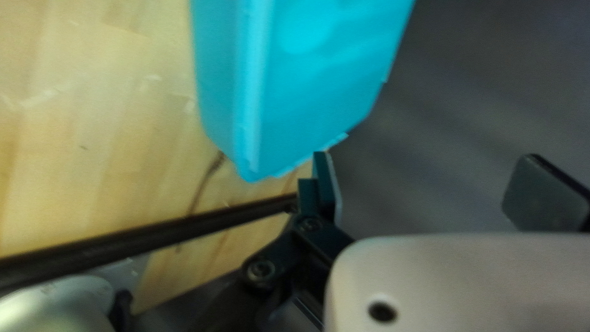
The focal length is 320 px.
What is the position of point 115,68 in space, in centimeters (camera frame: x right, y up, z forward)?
(-11.8, 6.4, 20.9)

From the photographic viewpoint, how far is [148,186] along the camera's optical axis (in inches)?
11.53

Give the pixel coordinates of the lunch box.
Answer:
[307, 79]

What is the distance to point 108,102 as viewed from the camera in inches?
8.62

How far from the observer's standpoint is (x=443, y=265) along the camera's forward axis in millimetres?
80

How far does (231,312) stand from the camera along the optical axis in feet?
0.29

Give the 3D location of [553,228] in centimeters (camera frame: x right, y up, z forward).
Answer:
(10.1, -2.4, 12.9)

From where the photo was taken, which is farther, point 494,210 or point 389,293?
point 494,210

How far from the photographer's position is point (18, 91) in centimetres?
17.8

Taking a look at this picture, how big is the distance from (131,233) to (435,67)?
548 mm

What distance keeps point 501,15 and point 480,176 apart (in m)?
0.27

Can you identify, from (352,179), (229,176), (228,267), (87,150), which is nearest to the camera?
(87,150)

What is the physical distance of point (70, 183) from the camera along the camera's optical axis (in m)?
0.23

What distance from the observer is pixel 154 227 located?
1.065 ft

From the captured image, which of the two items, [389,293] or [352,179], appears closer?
[389,293]

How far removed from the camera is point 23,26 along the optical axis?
6.37 inches

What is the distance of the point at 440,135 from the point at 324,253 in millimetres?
556

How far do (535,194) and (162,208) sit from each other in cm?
30.3
